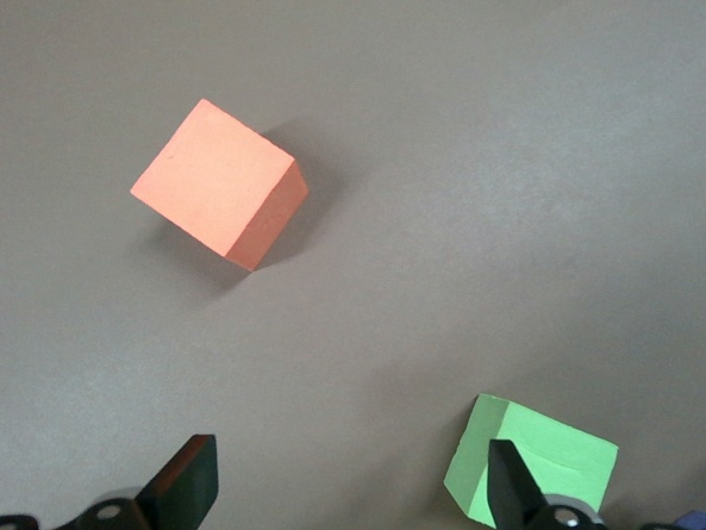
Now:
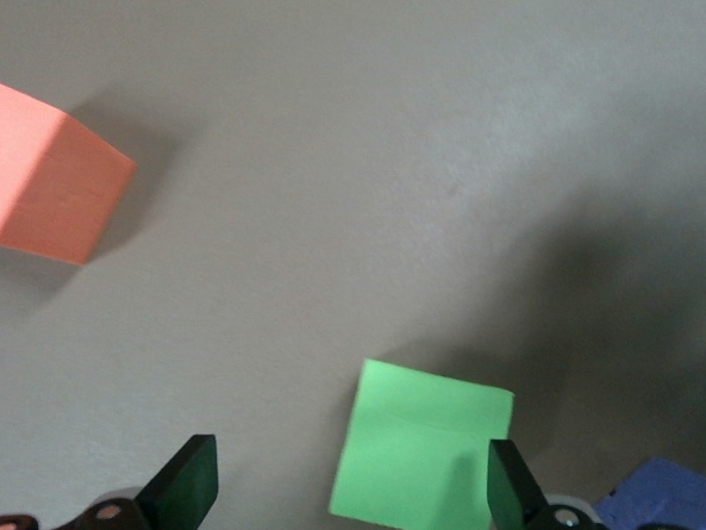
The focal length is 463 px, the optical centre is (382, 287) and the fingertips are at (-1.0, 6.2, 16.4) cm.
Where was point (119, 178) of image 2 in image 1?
[297, 203]
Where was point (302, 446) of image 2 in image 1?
[417, 451]
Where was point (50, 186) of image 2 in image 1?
[265, 213]
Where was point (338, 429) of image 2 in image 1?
[452, 440]
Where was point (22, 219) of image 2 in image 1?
[243, 239]
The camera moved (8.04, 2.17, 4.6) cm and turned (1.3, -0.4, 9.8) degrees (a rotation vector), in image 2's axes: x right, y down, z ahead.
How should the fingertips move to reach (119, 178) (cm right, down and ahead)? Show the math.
Same point in image 1: (297, 203)
Lens distortion: small
With the camera's turn undone = (297, 203) rotated by (-1.3, 0.4, -9.8) degrees = (289, 229)
Parallax in x = 289 - 119 = 170 px
Pixels from centre = 289 - 382 = -93 px
Depth = (focal length * move right - pixels from centre * move ahead) / parallax = (463 * 8.04 - (-93) * 4.6) / 170 = (3722.52 - (-427.8)) / 170 = 4150.32 / 170 = 24.4 cm
Right of the camera: about -14.0 cm
Down from the camera: about -5.8 cm
From the fingertips = (right, down, depth) - fingertips = (-14.0, -5.8, 24.4) - (-1.0, 6.2, 16.4) = (-13.0, -12.0, 8.0) cm
Between the fingers? no
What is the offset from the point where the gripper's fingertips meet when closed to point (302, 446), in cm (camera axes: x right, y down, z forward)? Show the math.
Same point in image 1: (417, 451)
Lens distortion: small
With the camera's turn undone = (417, 451) rotated by (-1.3, 0.4, -9.8) degrees = (449, 454)
Parallax in x = 449 - 302 = 147 px
Pixels from centre = 449 - 382 = 67 px
Depth = (focal length * move right - pixels from centre * move ahead) / parallax = (463 * 8.04 - 67 * 4.6) / 147 = (3722.52 - 308.2) / 147 = 3414.32 / 147 = 23.2 cm
Right of the camera = (x - centre x) * depth / focal length = (302 - 382) * 23.2 / 463 = -4.0 cm
Down from the camera = (y - centre y) * depth / focal length = (446 - 287) * 23.2 / 463 = 8.0 cm
From the fingertips = (right, down, depth) - fingertips = (-4.0, 8.0, 23.2) - (-1.0, 6.2, 16.4) = (-3.0, 1.8, 6.8) cm
Between the fingers? no
